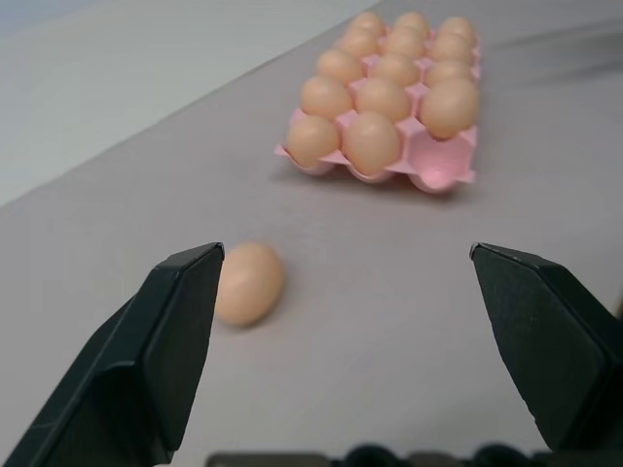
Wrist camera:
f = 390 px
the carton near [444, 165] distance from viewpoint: 25.7 cm
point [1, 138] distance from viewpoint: 35.6 cm
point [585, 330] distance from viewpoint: 6.3 cm
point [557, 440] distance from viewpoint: 7.0 cm
